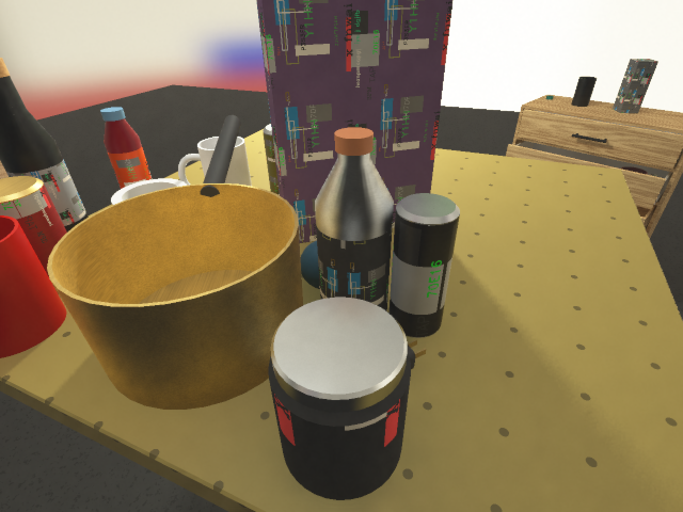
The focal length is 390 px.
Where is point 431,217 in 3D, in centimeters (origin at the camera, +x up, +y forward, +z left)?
(3.1, 30.9, -7.1)

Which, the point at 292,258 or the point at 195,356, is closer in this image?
the point at 195,356

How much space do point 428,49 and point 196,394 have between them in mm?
424

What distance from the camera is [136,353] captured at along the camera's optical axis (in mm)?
282

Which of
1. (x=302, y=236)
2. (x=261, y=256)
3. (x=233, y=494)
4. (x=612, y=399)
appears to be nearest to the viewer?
(x=233, y=494)

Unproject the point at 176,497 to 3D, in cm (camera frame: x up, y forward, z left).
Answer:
(-63.8, 103.0, 43.5)

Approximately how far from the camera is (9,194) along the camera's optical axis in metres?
0.389

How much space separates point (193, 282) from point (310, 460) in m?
0.286

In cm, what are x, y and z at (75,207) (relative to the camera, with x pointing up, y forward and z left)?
(6.3, 50.8, 34.6)

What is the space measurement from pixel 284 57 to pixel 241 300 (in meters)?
0.267

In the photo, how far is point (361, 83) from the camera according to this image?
0.440 m

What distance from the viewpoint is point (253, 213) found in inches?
16.79

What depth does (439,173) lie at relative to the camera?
0.727 metres

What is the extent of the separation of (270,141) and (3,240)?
11.82 inches

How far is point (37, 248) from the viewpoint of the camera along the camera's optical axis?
42.0cm

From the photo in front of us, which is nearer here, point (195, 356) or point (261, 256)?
point (195, 356)

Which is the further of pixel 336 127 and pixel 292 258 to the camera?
pixel 336 127

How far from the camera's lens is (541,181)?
68.6 cm

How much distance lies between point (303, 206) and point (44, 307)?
0.295m

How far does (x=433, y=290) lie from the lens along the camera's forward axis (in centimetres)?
34.6

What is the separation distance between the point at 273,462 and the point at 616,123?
68.70 inches

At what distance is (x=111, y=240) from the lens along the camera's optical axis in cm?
38.4

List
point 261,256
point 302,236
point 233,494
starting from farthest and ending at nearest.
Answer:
point 302,236
point 261,256
point 233,494
